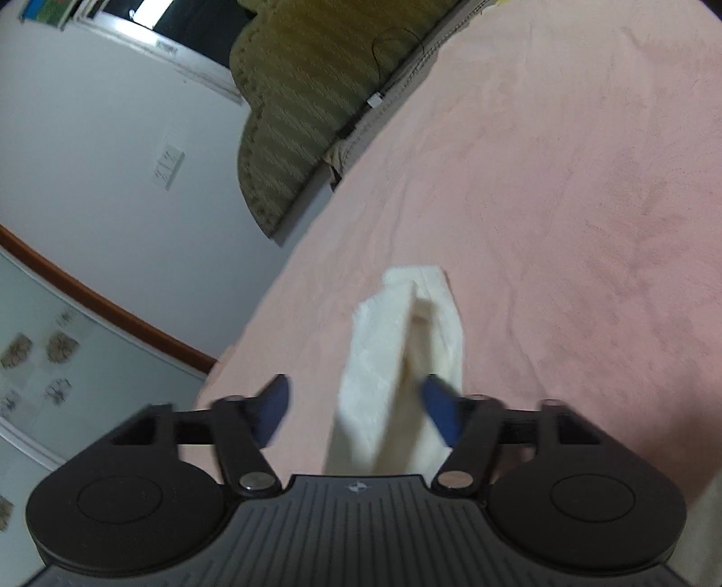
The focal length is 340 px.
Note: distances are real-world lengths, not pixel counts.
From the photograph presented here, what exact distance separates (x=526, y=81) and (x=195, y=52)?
1349 millimetres

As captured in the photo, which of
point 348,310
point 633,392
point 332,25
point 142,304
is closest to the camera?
point 633,392

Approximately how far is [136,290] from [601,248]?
1.739 meters

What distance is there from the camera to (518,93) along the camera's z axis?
214mm

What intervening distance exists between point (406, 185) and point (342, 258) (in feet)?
0.342

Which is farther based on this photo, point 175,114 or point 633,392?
point 175,114

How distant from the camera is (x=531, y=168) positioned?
0.568ft

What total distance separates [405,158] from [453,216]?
6.22 inches

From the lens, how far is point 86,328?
3.966ft

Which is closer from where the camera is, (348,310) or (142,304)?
(348,310)

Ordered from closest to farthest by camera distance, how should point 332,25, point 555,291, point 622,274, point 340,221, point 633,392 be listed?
point 633,392 → point 622,274 → point 555,291 → point 340,221 → point 332,25

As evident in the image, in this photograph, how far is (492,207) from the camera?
191 mm

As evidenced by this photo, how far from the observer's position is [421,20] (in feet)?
2.928

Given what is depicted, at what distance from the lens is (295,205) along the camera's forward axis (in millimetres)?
1271

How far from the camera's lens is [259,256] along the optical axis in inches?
54.20

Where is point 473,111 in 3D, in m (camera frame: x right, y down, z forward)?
(0.106, -0.184, 0.265)

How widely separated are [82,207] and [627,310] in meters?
1.795

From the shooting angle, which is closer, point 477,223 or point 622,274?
point 622,274

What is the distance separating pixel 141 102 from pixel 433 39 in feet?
3.798

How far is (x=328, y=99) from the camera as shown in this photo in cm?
103.8

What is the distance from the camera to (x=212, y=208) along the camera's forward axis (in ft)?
4.072

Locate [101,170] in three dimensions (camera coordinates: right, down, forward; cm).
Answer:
(-114.0, -60.5, 106.3)

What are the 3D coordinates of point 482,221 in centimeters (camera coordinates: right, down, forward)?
(7.5, -5.3, 19.5)
